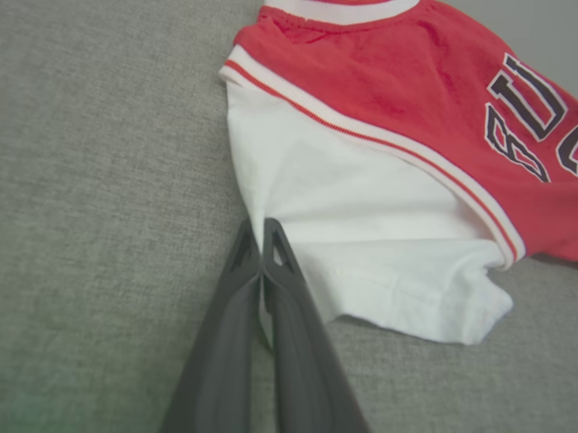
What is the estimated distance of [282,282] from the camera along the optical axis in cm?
7.7

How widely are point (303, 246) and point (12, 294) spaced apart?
86 mm

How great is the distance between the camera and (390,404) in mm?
97

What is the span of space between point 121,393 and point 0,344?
1.24 inches

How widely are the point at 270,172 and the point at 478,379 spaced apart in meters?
0.111

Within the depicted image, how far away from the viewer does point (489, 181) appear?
0.149 meters

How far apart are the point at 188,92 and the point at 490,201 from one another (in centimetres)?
14.6

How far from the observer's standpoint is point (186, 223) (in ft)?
0.313

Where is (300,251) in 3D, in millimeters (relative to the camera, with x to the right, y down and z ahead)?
(4, 12, 107)

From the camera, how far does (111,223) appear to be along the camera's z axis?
0.282ft

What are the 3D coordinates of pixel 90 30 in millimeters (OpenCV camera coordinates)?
(-86, -81, 118)

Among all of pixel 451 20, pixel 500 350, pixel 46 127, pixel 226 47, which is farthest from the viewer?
pixel 451 20

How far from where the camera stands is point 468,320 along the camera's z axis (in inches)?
4.73

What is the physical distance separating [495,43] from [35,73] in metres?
0.257

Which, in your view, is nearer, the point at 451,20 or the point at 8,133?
the point at 8,133

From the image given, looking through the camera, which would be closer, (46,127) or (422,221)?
(46,127)

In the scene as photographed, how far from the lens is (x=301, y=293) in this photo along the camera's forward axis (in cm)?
7.4

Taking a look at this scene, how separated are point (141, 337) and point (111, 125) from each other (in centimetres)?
7.4

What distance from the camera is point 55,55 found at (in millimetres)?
105

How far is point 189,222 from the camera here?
9.6cm

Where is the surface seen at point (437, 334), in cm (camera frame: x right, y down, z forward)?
(5.7, 4.5, 11.7)

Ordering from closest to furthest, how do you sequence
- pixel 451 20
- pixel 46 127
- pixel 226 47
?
pixel 46 127 → pixel 226 47 → pixel 451 20

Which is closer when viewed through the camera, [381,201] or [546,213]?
[381,201]
